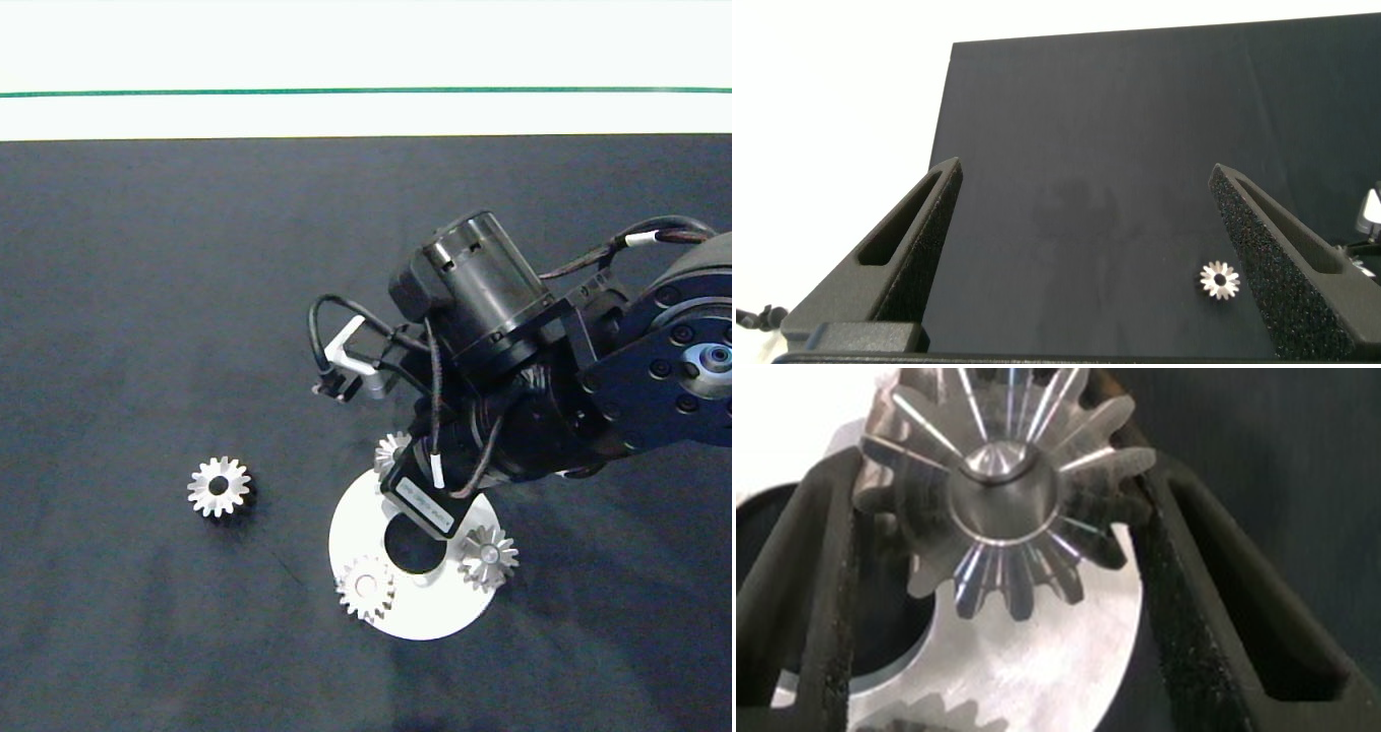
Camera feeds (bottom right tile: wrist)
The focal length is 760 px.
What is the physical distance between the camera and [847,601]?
0.318 ft

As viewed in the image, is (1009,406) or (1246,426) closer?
(1009,406)

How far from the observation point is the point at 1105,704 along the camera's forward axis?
0.176m

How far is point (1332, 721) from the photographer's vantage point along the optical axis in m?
0.082

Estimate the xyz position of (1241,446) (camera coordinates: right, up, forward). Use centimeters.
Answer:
(3.6, 2.1, 16.3)

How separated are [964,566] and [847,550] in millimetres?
20

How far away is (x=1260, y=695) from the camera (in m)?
0.084

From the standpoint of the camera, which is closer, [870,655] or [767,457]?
[767,457]

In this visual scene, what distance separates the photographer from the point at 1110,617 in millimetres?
169

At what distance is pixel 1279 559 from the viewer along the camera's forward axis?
17.3 cm

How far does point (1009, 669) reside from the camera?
17.0 cm

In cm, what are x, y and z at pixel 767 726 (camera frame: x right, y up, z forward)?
(-2.8, -1.7, 7.2)

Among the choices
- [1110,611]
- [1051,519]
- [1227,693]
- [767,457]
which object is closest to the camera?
[1227,693]

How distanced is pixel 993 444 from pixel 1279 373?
78 mm

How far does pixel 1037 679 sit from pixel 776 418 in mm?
79

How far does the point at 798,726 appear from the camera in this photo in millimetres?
72

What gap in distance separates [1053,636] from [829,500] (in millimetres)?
76

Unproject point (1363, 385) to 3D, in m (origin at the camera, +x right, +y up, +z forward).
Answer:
(0.059, 0.033, 0.161)

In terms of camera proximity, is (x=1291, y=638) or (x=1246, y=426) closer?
(x=1291, y=638)

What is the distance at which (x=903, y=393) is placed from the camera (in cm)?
10.1

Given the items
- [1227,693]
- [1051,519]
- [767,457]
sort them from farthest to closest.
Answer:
[767,457] → [1051,519] → [1227,693]

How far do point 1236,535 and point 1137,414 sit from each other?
2.40 inches
